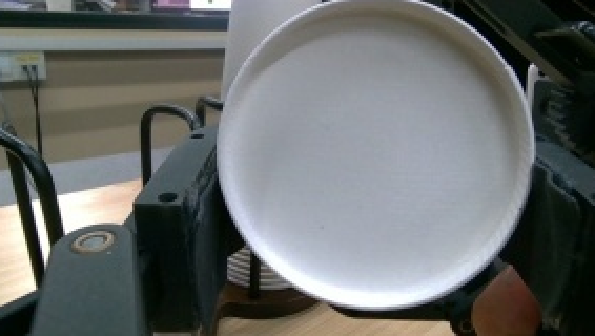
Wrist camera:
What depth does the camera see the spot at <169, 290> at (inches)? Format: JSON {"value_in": 3.1}
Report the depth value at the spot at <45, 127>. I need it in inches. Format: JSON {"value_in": 54.6}
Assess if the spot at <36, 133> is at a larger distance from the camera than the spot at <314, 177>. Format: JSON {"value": true}
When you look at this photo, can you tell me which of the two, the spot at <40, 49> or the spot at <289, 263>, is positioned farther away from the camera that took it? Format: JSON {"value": "spot at <40, 49>"}
